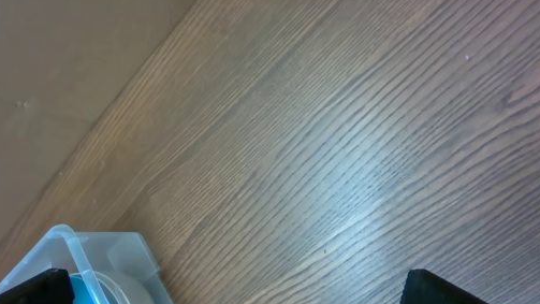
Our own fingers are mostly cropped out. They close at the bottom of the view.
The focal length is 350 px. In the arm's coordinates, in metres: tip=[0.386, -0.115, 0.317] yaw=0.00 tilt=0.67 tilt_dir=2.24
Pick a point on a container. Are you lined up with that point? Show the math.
Container: pixel (107, 259)
Going straight down, the gripper lands at: (361, 215)
Offset right in the picture ≈ -0.333 m
Offset up in the picture ≈ -0.073 m
Picture right, in the arm's axes = (cos(yaw), sin(yaw)) = (cos(0.00), sin(0.00)) = (1.000, 0.000)
Picture up, in the arm's axes = (-sin(yaw), cos(yaw)) = (0.000, 1.000)
Move = offset right × picture right + offset up × picture up = -0.333 × (1.000, 0.000) + (-0.073) × (0.000, 1.000) = (-0.333, -0.073) m
Goal = tip + move = (0.386, -0.115) + (-0.333, -0.073) = (0.053, -0.188) m
Length of the move = √((-0.333)² + (-0.073)²) = 0.341 m
Lined up (within 0.02 m)? 0.341 ≥ 0.02, so no
